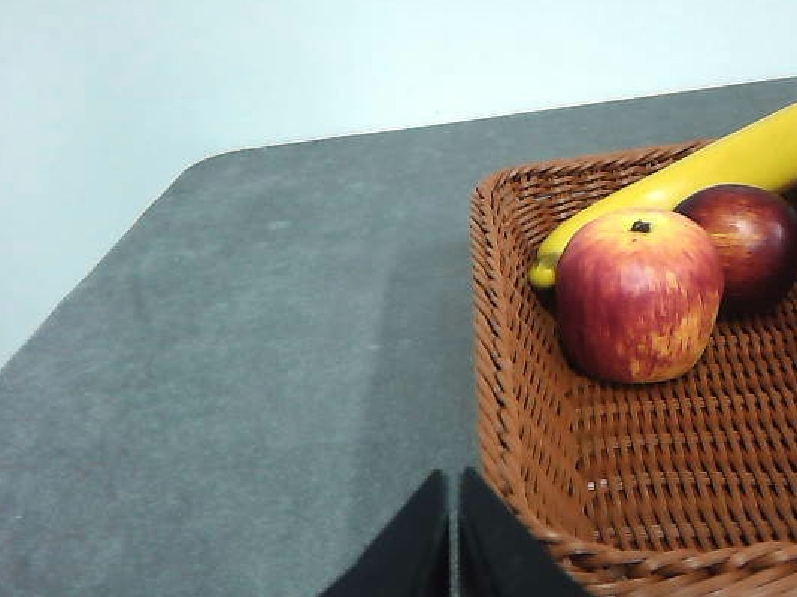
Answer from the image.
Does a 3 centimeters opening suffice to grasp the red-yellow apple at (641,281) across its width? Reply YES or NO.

NO

